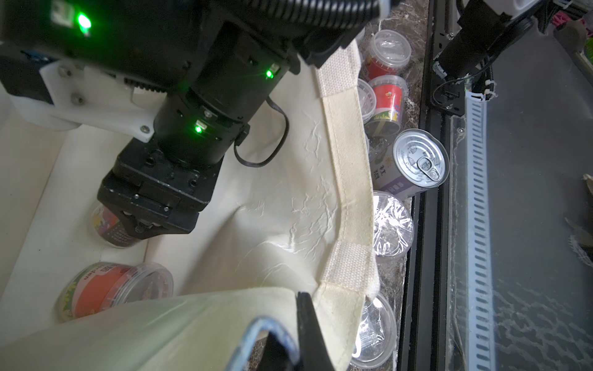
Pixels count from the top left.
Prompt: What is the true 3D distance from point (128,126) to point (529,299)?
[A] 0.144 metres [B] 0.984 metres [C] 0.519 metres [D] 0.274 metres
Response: [C]

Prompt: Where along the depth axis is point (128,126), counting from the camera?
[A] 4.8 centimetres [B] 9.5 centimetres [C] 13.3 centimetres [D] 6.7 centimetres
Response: [C]

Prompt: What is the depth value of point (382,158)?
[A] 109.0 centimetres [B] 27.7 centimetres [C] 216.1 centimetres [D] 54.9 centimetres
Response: [B]

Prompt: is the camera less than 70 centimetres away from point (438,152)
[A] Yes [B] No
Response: [A]

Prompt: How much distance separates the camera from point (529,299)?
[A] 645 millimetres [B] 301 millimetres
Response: [B]

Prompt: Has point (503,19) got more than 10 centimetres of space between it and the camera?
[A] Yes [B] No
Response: [A]

